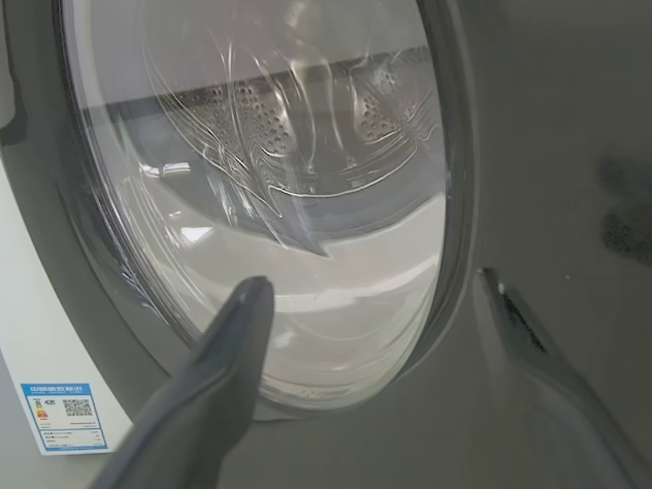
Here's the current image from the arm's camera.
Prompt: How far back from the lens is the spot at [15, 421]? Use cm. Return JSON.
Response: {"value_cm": 66.9}

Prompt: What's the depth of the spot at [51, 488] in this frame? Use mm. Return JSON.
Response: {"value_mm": 596}

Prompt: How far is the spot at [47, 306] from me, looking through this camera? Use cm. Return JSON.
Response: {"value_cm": 49.4}

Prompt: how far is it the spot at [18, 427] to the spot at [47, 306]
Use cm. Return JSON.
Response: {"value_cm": 25.8}

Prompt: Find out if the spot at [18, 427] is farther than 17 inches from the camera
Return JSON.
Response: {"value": true}

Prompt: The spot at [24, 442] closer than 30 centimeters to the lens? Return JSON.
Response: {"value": false}

